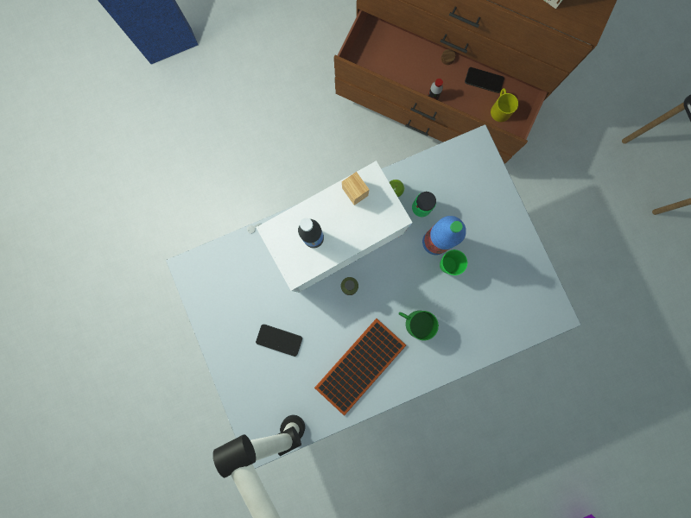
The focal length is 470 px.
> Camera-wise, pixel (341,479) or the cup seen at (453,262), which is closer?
The cup seen at (453,262)
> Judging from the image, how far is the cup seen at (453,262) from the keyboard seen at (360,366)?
0.46 metres
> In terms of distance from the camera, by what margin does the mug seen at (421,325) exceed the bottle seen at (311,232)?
0.36 metres
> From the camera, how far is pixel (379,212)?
1.35 metres
